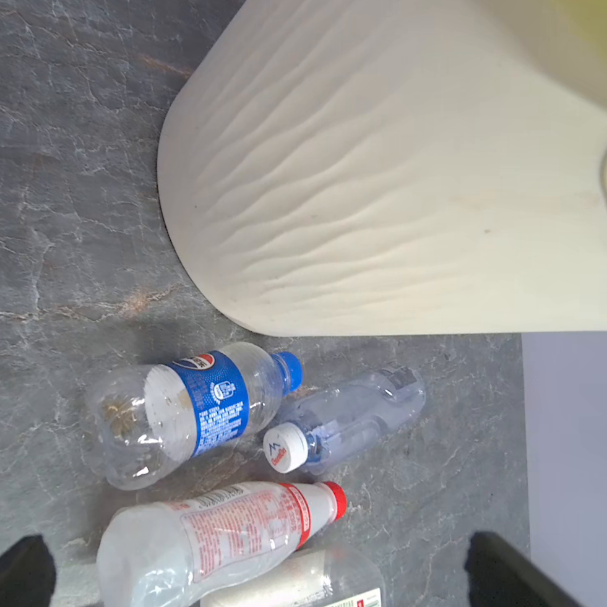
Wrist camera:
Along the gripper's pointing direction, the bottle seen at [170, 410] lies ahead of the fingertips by 12.1 centimetres.
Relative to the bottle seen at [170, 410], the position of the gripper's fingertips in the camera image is lower.
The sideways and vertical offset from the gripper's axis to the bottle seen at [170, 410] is 4.1 centimetres to the left and 5.2 centimetres down.
